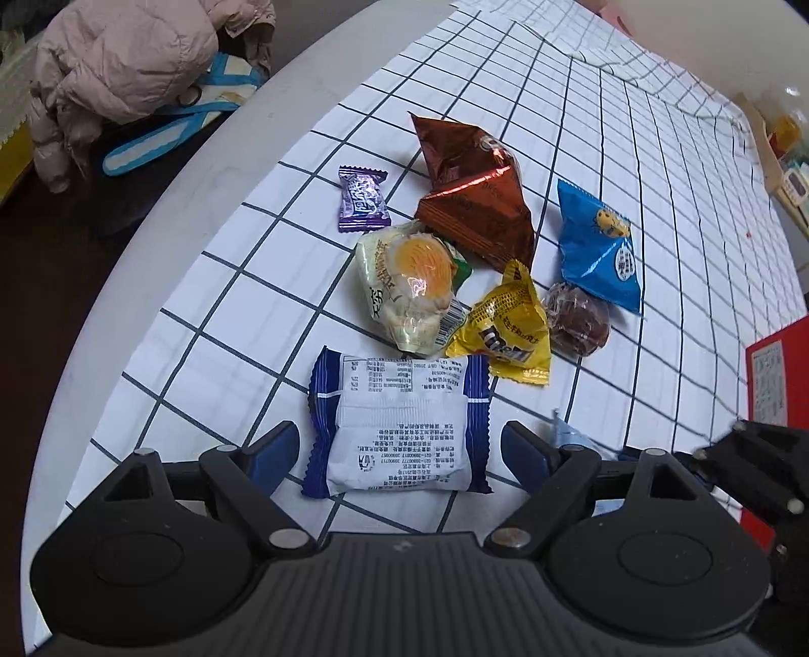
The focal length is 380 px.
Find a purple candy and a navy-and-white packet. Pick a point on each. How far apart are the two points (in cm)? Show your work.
Purple candy: at (362, 200), depth ≈ 20.5 cm
Navy-and-white packet: at (399, 424), depth ≈ 15.7 cm
Gap in the image plane ≈ 11.6 cm
Depth gap = 20.5 - 15.7 = 4.8 cm
Total distance = √(gap in the image plane² + depth gap²) = √(11.6² + 4.8²) = 12.6 cm
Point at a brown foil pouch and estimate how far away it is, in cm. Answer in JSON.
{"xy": [475, 197], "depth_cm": 17.3}
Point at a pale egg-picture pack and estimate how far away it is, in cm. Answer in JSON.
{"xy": [409, 282], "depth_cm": 16.5}
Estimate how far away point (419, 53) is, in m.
0.300
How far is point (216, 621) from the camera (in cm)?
3.8
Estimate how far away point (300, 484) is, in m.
0.154
